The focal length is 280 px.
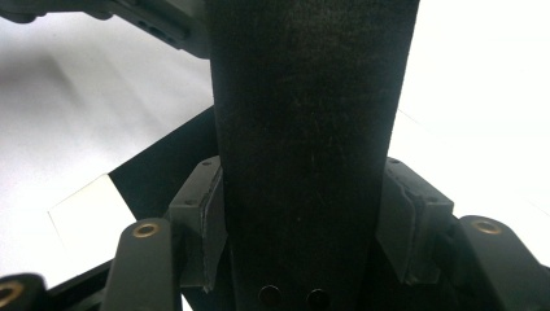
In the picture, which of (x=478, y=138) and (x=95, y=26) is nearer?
(x=478, y=138)

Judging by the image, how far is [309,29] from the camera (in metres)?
0.06

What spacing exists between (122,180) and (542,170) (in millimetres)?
196

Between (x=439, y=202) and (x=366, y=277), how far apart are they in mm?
33

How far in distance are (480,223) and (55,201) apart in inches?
6.45

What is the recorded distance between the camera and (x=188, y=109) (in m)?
0.15

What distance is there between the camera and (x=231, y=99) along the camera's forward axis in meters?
0.07

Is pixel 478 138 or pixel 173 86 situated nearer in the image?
pixel 478 138

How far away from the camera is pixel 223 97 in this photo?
0.07 meters

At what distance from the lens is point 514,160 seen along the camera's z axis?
0.13 meters

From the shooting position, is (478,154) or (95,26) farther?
(95,26)

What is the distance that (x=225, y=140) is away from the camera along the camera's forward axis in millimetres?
79

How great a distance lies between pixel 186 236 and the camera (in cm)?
6.7

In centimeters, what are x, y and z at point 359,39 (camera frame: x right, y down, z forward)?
(2.0, -2.6, 6.4)

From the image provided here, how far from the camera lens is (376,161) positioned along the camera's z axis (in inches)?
2.99

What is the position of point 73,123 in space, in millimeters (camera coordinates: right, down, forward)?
(-110, -17, 153)

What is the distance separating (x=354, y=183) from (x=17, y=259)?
0.465 feet

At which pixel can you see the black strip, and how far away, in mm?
(305, 149), 72 mm
